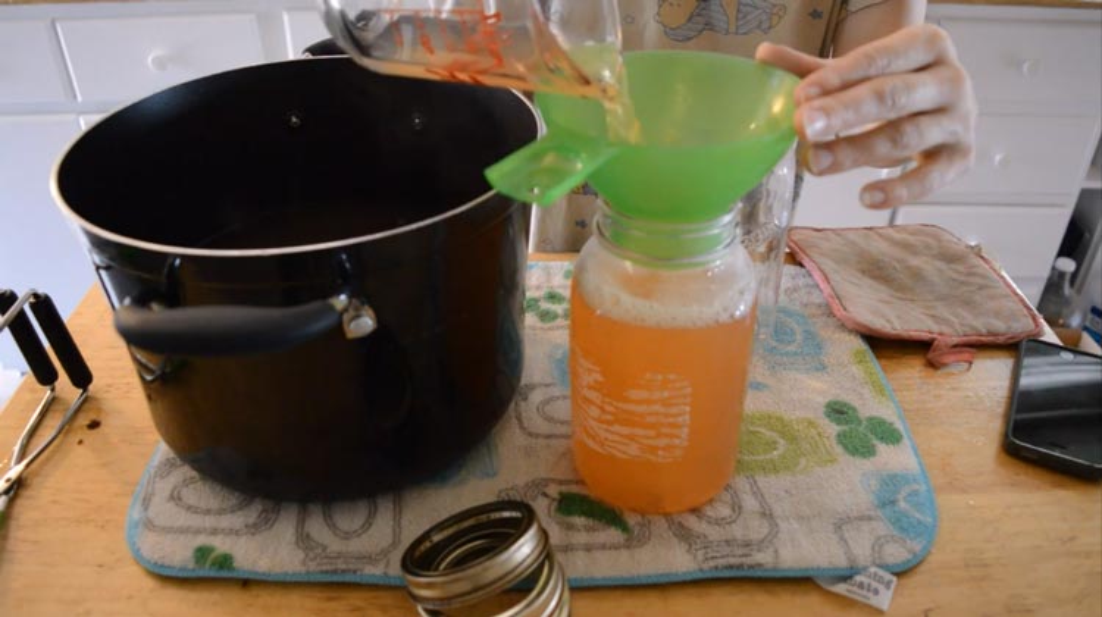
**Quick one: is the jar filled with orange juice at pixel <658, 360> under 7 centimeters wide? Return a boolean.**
false

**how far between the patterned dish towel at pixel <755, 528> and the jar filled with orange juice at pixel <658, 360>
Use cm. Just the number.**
12.2

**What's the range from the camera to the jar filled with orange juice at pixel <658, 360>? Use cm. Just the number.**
57.3

